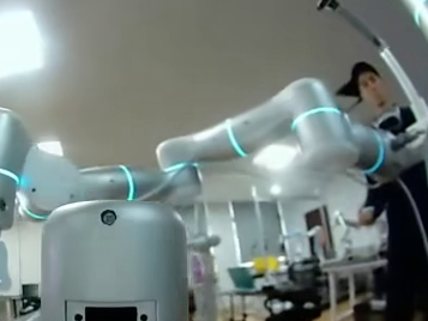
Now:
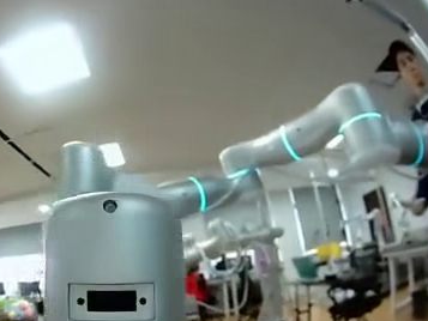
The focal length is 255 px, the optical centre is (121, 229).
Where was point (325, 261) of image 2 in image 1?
[262, 274]
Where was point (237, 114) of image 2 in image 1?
[184, 123]
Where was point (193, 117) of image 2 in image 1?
[139, 123]
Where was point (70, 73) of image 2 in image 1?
[22, 63]
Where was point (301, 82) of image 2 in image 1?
[254, 98]
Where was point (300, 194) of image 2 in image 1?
[240, 208]
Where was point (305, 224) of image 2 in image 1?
[242, 237]
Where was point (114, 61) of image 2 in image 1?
[67, 56]
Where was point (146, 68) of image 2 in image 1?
[99, 67]
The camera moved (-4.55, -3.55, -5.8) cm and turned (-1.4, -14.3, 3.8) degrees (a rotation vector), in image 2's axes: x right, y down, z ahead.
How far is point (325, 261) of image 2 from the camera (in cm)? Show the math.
Same point in image 1: (262, 274)
Lens distortion: too large to triangulate
Estimated depth ≈ 336.0 cm
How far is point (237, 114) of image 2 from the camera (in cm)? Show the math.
Same point in image 1: (184, 123)
Lens distortion: too large to triangulate
Estimated depth ≈ 258.0 cm
